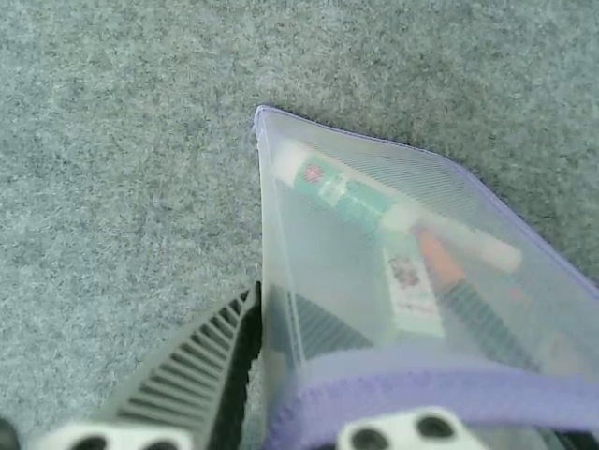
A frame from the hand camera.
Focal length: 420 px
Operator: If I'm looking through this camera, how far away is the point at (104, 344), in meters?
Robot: Around 0.254 meters
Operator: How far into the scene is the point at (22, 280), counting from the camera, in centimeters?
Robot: Around 24.8 centimeters
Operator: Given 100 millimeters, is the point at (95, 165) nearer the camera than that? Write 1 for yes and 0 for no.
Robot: 0
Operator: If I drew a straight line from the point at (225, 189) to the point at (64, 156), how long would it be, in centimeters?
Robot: Around 9.4 centimeters
